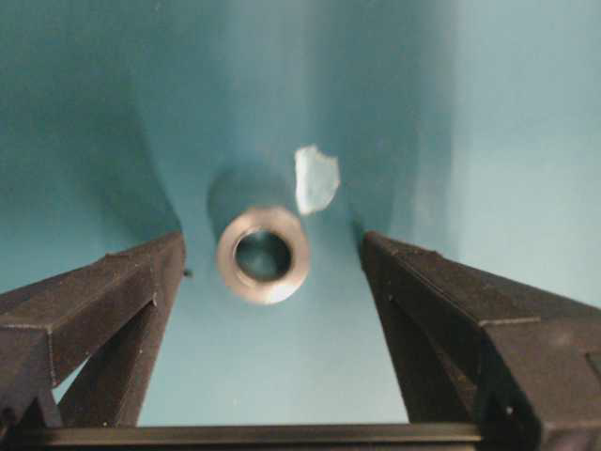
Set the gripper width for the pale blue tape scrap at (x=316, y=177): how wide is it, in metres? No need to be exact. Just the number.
0.01
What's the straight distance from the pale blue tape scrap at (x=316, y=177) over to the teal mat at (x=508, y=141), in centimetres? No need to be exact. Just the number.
5
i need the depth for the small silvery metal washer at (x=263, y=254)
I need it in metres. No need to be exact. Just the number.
0.16
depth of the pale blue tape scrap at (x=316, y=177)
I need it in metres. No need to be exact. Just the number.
0.15
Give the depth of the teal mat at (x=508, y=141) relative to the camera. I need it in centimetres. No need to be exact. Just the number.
15
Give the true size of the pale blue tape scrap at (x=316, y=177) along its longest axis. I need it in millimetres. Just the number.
17
